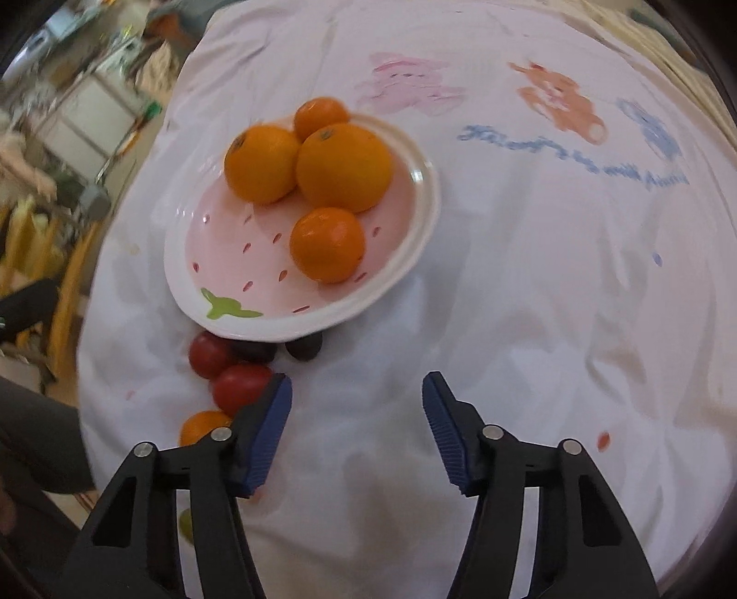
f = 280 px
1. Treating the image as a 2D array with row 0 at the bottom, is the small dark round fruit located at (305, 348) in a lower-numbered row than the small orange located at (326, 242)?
yes
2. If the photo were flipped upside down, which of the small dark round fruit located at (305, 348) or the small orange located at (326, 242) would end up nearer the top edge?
the small dark round fruit
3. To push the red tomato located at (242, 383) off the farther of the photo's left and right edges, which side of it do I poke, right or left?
left
